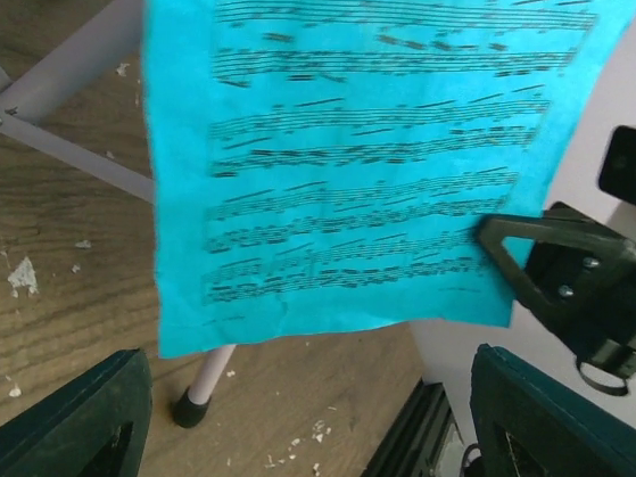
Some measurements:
Moving the teal booklet located at x=361, y=93 horizontally to reach the leg located at x=191, y=408: right or left?
=> Left.
The leg located at x=191, y=408 is fixed. To meet it, should the teal booklet located at x=361, y=93 go farther from the camera or closer to the camera? Reply with one of those two words.
=> Farther.
